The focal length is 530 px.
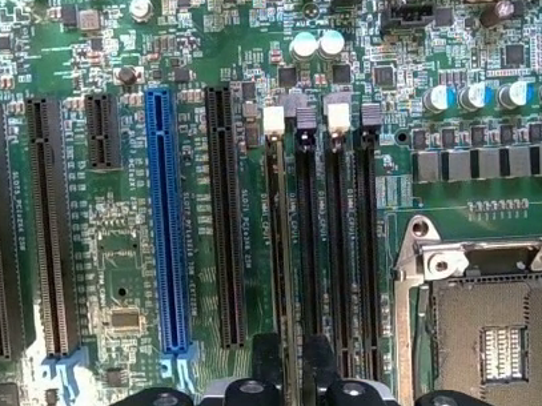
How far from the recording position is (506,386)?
0.192 m

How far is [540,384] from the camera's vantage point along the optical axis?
7.57 inches

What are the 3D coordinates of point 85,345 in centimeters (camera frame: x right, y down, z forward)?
(-6.8, 5.3, 19.0)

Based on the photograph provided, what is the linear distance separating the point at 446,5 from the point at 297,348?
13.2 centimetres

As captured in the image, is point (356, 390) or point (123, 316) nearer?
point (356, 390)

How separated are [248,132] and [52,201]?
0.073 m

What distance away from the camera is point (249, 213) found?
7.41 inches

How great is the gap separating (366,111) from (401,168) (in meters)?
0.030

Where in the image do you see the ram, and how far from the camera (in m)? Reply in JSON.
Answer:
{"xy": [285, 265], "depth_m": 0.187}

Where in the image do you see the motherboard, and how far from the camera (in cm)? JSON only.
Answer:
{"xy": [120, 265], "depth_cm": 18.9}

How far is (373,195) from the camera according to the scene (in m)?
0.185

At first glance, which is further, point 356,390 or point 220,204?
point 220,204

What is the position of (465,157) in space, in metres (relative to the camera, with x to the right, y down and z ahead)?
(0.068, -0.016, 0.185)

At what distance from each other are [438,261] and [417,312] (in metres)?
0.020

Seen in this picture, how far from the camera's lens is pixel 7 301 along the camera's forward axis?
7.15 inches

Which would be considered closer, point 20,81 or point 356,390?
point 356,390

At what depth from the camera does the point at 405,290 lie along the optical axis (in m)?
0.189

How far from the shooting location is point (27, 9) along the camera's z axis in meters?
0.182

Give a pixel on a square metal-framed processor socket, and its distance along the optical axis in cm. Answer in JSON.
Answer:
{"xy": [505, 333], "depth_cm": 19.1}

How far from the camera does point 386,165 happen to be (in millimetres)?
188
